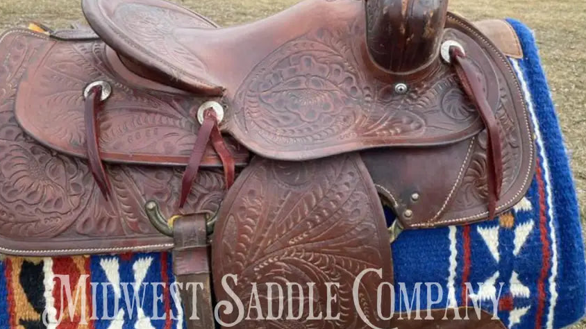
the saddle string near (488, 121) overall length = 20 centimeters.
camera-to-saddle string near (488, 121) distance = 64 centimeters.
